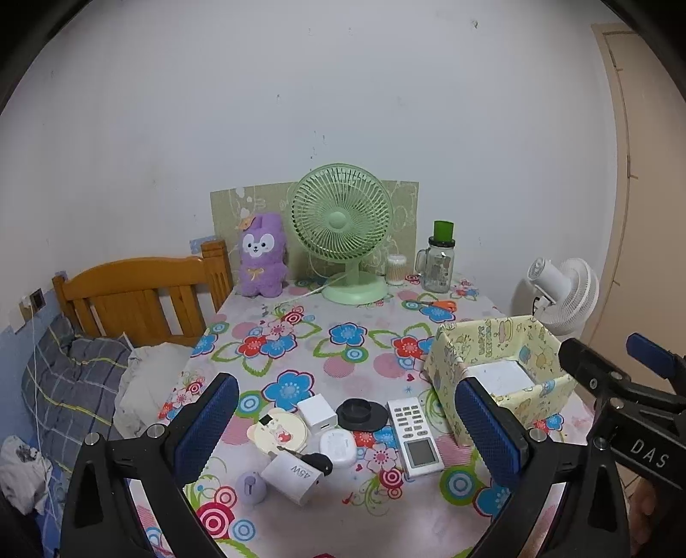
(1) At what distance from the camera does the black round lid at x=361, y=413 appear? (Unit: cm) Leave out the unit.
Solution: 33.4
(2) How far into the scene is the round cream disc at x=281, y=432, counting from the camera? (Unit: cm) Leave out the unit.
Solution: 30.8
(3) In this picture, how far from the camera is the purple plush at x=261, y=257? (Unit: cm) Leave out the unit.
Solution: 63.7
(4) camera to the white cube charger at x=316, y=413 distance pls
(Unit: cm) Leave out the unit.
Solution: 32.2
